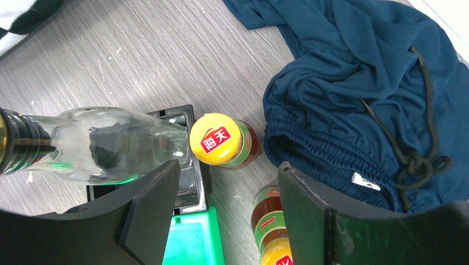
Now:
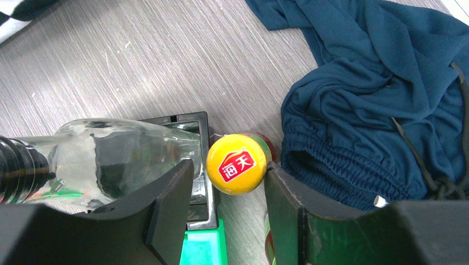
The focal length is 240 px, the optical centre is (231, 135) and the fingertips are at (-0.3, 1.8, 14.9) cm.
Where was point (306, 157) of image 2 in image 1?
[288, 143]
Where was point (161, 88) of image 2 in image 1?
[152, 88]
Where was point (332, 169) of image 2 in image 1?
[310, 150]
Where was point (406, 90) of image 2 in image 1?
[371, 74]
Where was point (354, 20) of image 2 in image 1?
[323, 15]
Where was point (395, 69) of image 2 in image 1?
[360, 55]
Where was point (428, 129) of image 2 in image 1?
[396, 109]
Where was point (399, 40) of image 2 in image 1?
[363, 29]
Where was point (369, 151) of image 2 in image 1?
[344, 133]
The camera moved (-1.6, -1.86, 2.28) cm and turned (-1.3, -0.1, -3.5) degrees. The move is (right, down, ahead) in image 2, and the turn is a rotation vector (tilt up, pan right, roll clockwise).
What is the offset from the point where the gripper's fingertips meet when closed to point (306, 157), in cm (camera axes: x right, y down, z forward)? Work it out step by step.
Same point in image 1: (288, 143)
Lens distortion: small
Without the rotation = (288, 143) rotated by (1.3, 0.1, 3.5) degrees = (288, 141)
Shift in x = 288 − 306 = -18 px
Pixels from centre = 288 − 231 = 57 px
Depth = (focal length × move right − pixels from centre × move ahead) / shift = (240 × (-1.6) − 57 × 2.28) / (-18) = (-384 − 129.96) / (-18) = -513.96 / (-18) = 28.6 cm
Right of the camera = (x − centre x) × depth / focal length = (306 − 231) × 28.6 / 240 = 8.9 cm
Down from the camera = (y − centre y) × depth / focal length = (157 − 135) × 28.6 / 240 = 2.6 cm
Offset = (right, down, depth) − fingertips = (8.9, 2.6, 28.6) − (-0.3, 1.8, 14.9) = (9.2, 0.8, 13.7) cm
Would the fingertips close on that exact spot? no
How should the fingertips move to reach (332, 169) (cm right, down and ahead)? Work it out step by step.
Same point in image 1: (310, 150)
Lens distortion: small
Without the rotation = (310, 150) rotated by (1.3, 0.1, 3.5) degrees = (309, 149)
Shift in x = 309 − 332 = -23 px
Pixels from centre = 309 − 231 = 78 px
Depth = (focal length × move right − pixels from centre × move ahead) / shift = (240 × (-1.6) − 78 × 2.28) / (-23) = (-384 − 177.84) / (-23) = -561.84 / (-23) = 24.4 cm
Right of the camera = (x − centre x) × depth / focal length = (332 − 231) × 24.4 / 240 = 10.3 cm
Down from the camera = (y − centre y) × depth / focal length = (169 − 135) × 24.4 / 240 = 3.5 cm
Offset = (right, down, depth) − fingertips = (10.3, 3.5, 24.4) − (-0.3, 1.8, 14.9) = (10.6, 1.7, 9.5) cm
Would the fingertips close on that exact spot? no
